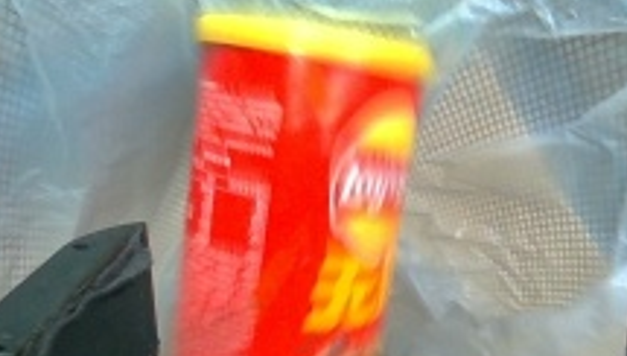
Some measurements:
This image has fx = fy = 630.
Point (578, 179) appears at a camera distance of 7.9 inches.
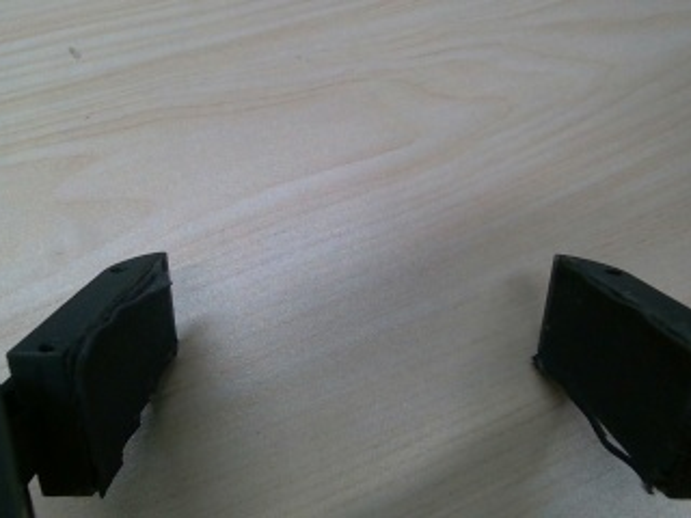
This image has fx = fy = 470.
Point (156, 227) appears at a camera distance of 4.5 inches.
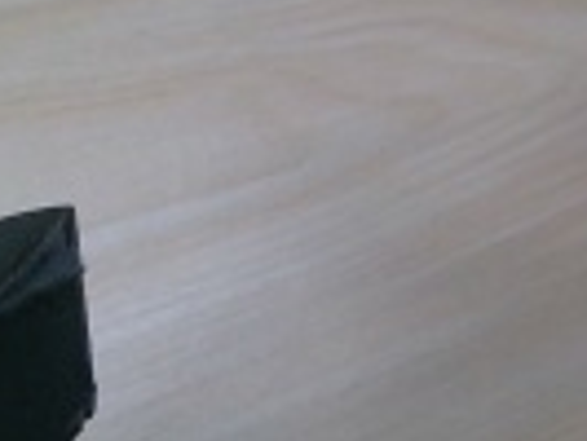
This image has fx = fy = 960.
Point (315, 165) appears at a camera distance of 7.5 inches.
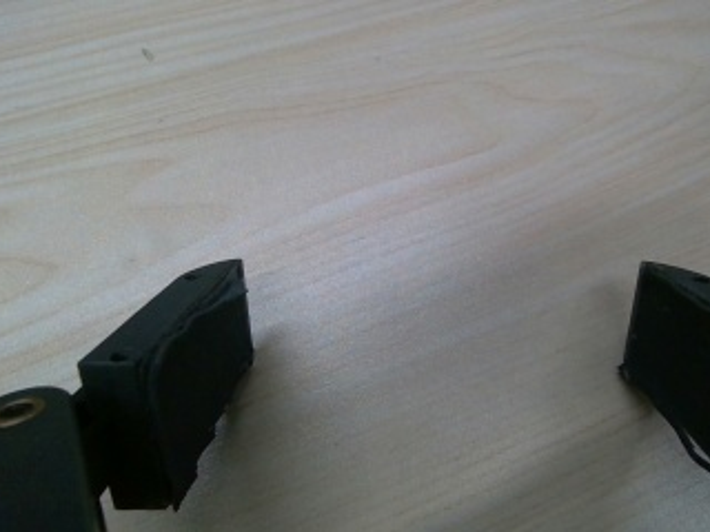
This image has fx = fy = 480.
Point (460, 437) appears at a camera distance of 3.7 inches.
